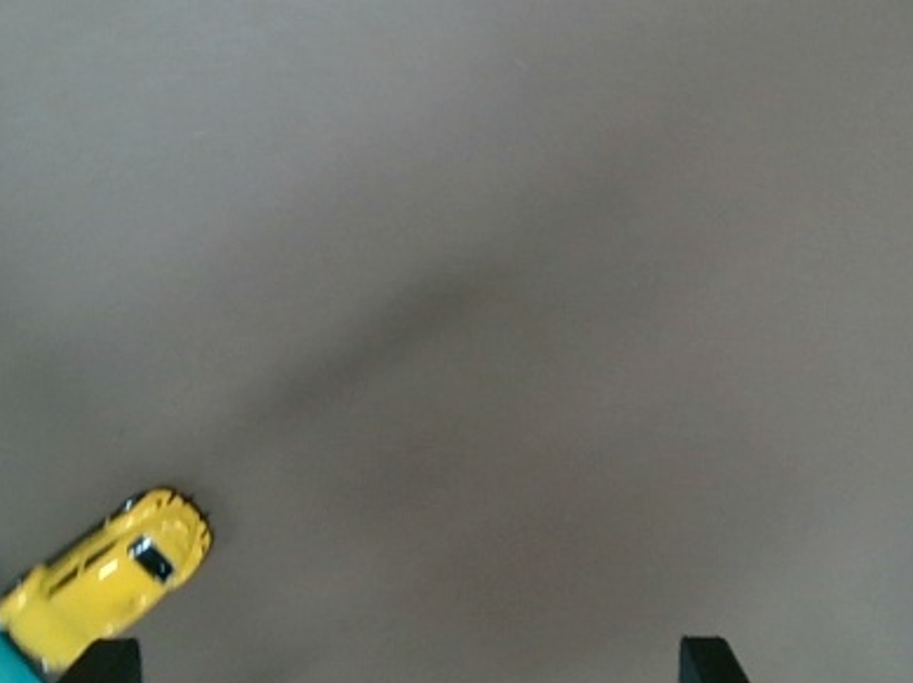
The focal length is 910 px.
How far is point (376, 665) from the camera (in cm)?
49.1
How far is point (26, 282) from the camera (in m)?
0.404
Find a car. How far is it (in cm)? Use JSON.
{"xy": [83, 594], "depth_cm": 42.4}
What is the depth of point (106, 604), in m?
0.427
